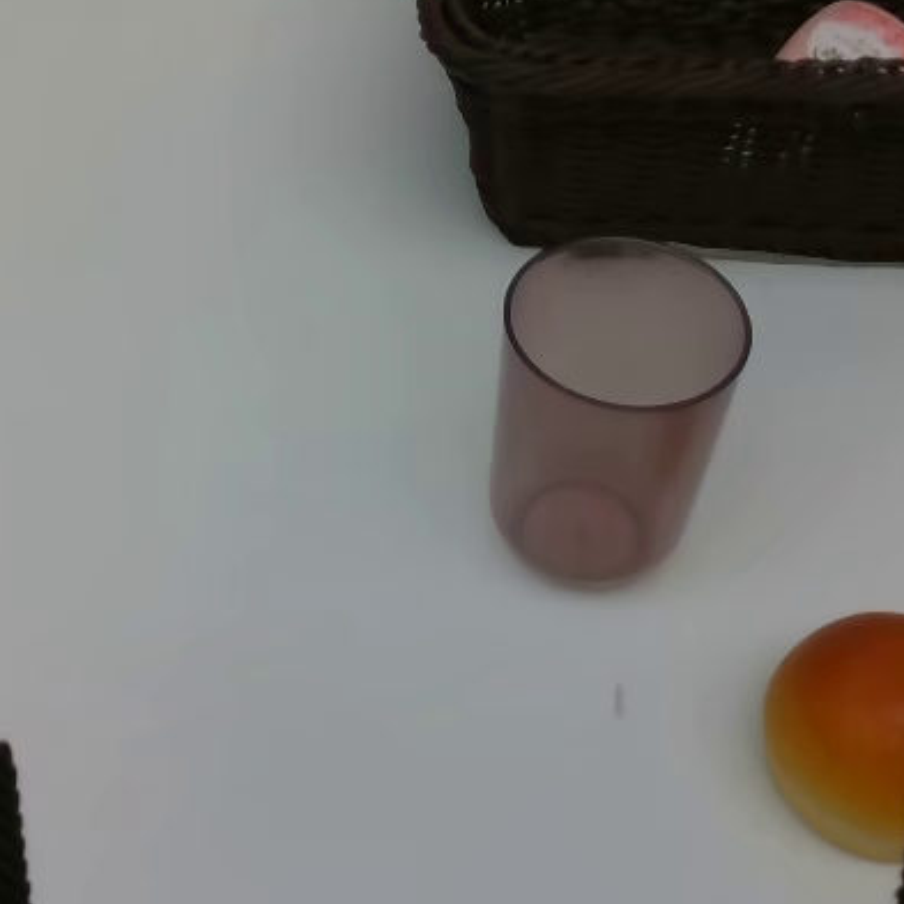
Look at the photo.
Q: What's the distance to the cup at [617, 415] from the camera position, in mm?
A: 380 millimetres
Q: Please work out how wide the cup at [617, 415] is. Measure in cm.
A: 6.5 centimetres
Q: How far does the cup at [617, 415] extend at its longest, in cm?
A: 11.1 centimetres
